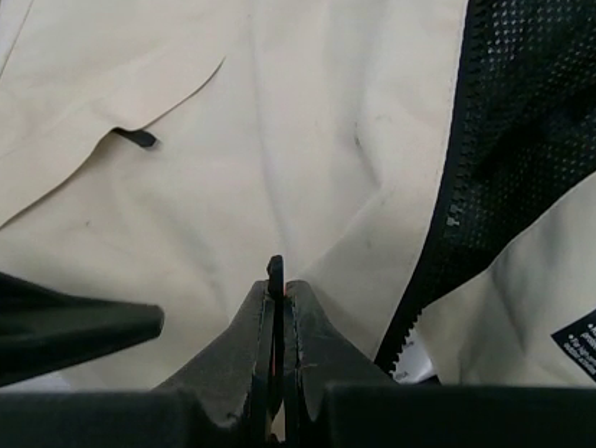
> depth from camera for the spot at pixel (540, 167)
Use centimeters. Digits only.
18.2
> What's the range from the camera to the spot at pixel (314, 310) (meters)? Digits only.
0.118
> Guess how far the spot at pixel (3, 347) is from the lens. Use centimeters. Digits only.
12.4
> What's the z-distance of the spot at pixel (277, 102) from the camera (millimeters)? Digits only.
205
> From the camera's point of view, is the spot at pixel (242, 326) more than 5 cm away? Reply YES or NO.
YES
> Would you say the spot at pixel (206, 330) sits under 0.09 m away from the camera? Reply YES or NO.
NO
